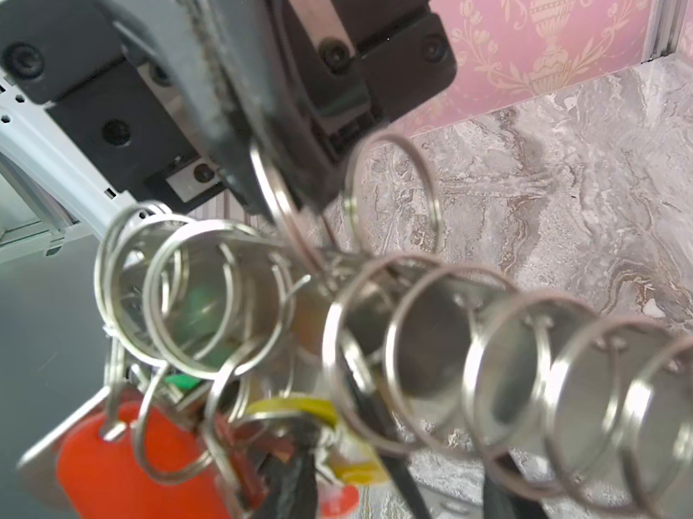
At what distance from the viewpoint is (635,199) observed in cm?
54.7

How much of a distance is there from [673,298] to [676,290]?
0.01 metres

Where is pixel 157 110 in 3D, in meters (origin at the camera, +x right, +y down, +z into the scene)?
(-0.049, -0.037, 0.128)

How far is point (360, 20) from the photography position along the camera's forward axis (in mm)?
125

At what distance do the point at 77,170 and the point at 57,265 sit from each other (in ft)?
1.22

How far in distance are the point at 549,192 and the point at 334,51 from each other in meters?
0.54

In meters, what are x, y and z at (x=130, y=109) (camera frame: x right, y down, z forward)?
(-0.055, -0.037, 0.126)

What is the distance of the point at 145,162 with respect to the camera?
0.447 feet

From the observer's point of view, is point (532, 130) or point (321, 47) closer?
point (321, 47)

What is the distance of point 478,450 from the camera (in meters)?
0.07

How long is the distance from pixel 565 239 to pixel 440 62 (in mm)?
467

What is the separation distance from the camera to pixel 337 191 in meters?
0.06

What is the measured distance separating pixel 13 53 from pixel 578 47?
2.757 ft

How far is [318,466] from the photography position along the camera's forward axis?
0.336ft

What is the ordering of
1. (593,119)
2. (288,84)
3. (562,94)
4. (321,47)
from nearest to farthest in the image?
(288,84)
(321,47)
(593,119)
(562,94)

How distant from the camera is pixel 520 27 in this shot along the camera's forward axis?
2.308ft

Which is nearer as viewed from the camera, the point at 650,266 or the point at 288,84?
the point at 288,84

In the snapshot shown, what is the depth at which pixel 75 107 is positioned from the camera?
4.84 inches

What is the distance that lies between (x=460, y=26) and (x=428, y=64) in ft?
2.11

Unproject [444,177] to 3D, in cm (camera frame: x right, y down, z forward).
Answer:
(13.9, -10.9, 65.0)

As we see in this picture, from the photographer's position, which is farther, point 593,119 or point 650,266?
point 593,119

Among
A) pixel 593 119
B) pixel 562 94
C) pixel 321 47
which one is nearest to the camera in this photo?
pixel 321 47

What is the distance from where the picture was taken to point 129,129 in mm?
131
